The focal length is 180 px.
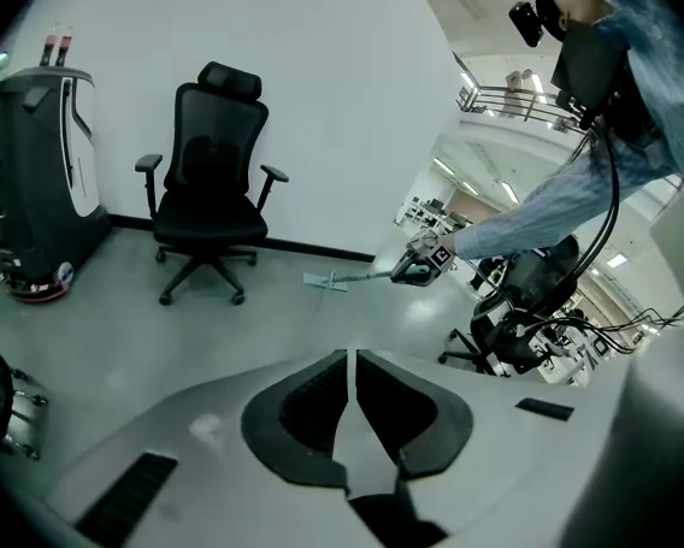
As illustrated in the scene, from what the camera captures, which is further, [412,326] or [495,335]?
[412,326]

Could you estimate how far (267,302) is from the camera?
1.10 m

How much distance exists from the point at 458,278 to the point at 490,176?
270.7 cm

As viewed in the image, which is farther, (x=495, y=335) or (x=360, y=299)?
(x=360, y=299)

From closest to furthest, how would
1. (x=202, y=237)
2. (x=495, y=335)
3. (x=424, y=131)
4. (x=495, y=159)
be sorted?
(x=202, y=237)
(x=495, y=335)
(x=424, y=131)
(x=495, y=159)

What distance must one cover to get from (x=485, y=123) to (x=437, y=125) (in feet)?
7.65

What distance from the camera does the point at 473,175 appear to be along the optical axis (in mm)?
3555

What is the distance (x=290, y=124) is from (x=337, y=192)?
0.62 m

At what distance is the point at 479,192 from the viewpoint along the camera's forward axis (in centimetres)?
381.6

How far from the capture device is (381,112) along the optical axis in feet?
3.41

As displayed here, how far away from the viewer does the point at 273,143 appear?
100.5 centimetres

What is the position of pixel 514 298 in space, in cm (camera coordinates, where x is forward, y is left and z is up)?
(83.8, -103.3, -16.3)

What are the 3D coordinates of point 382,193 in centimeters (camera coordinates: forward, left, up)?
(153.1, -36.5, 73.2)

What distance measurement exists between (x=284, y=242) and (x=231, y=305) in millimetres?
764

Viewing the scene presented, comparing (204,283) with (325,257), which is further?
(325,257)

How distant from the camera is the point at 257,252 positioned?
1438mm

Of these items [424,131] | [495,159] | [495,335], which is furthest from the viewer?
[495,159]

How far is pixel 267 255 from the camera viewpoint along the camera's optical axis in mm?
1463

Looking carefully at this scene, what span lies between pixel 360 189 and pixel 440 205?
4.20m

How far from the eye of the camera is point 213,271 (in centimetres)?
108.0

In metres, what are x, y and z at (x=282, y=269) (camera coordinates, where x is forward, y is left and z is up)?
(1.409, 0.473, 0.035)

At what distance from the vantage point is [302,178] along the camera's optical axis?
124.0 centimetres

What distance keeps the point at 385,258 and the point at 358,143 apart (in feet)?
5.16
